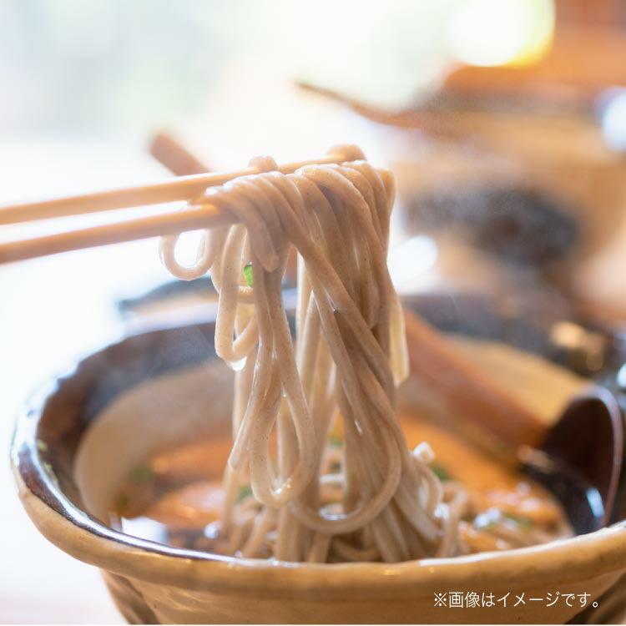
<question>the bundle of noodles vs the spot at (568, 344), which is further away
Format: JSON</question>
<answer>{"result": "spot at (568, 344)"}</answer>
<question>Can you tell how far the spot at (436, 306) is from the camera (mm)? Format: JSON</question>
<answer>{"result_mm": 494}</answer>
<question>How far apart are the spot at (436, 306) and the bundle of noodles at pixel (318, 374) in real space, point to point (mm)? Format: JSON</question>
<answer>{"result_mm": 142}</answer>
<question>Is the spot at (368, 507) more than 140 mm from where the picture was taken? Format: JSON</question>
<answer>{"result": true}</answer>
